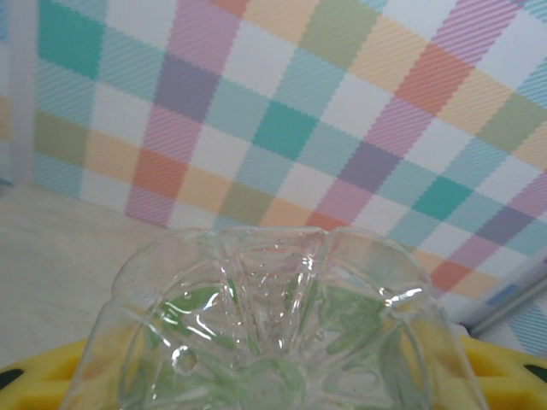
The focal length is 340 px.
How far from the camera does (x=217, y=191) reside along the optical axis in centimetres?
65.1

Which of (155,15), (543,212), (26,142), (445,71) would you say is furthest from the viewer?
(543,212)

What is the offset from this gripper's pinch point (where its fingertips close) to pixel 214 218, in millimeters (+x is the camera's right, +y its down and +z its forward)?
(-113, -10, 598)

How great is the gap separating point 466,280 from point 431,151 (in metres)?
0.40

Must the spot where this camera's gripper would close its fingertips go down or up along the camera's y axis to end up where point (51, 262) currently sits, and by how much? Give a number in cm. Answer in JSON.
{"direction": "down", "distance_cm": 5.7}

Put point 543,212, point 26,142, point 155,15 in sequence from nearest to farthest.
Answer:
point 155,15 → point 26,142 → point 543,212

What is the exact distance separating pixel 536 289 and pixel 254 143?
30.26 inches

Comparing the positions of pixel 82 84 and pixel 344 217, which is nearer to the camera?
pixel 82 84

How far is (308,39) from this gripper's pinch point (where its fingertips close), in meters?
0.49

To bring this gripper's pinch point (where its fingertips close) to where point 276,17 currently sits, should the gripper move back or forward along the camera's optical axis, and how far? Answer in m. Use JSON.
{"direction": "forward", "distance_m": 0.378}

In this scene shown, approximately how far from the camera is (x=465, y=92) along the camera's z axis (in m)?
0.54

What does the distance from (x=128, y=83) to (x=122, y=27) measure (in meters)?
0.08

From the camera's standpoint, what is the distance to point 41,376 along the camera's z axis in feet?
0.20

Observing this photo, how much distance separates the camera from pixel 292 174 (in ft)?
2.06

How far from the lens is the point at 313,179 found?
636 mm

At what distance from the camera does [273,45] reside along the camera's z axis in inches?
19.44

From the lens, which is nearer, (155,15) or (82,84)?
(155,15)

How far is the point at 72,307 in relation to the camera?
19.73 inches

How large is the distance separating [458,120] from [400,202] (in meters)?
0.18

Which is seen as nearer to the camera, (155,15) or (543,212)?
(155,15)

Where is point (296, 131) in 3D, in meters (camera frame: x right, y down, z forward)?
(0.047, -0.128, 0.578)

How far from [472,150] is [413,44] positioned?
0.23 meters

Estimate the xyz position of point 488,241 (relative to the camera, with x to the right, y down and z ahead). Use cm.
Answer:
(48.9, 7.8, 73.9)

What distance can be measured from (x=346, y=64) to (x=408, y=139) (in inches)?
7.06

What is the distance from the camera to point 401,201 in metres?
0.67

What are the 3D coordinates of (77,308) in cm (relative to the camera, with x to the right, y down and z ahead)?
(-28.9, 15.5, 50.3)

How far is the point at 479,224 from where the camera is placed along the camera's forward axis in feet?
2.33
